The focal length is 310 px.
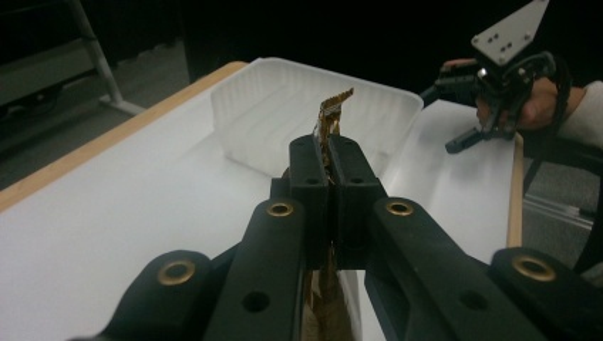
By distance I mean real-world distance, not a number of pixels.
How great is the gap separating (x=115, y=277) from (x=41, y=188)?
18.9 centimetres

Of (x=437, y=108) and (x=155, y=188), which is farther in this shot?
(x=437, y=108)

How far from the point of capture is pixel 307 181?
0.087 m

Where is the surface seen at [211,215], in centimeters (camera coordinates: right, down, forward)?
(-10.1, 5.2, 35.0)

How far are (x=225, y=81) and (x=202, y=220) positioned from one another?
0.593ft

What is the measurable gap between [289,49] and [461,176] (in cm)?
108.4

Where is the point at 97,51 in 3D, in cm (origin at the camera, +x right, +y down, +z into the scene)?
(-101.6, -59.3, 153.1)

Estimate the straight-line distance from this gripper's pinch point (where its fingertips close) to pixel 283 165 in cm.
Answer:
25.0

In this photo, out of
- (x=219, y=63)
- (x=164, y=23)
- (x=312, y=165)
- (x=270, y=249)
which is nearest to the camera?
(x=270, y=249)

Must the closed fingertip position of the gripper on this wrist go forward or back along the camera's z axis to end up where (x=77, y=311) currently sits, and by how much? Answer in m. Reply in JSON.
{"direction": "forward", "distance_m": 0.153}

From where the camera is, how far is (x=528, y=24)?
333 millimetres

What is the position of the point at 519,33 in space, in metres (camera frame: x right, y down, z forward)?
(0.242, -0.151, 0.336)

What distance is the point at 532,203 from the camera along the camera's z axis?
1265 mm

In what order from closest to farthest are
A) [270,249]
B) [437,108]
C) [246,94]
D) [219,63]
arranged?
1. [270,249]
2. [246,94]
3. [437,108]
4. [219,63]

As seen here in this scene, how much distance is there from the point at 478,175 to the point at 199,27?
4.685ft

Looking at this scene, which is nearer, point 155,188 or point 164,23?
point 155,188

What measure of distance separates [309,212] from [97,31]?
2.430 meters

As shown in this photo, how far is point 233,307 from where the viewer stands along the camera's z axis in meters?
0.049

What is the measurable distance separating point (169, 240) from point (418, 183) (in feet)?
0.992

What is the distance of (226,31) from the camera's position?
1444 millimetres

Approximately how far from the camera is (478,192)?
1.258 feet

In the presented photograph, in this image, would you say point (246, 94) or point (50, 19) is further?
point (50, 19)

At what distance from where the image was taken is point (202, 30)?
145.3 centimetres

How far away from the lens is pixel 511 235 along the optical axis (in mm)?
332

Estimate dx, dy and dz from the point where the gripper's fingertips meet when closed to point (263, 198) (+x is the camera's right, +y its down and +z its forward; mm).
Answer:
(-54, 27, 257)

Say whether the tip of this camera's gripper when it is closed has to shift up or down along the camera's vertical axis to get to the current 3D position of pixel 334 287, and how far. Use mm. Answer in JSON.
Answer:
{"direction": "down", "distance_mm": 31}

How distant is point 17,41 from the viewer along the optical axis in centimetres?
153.7
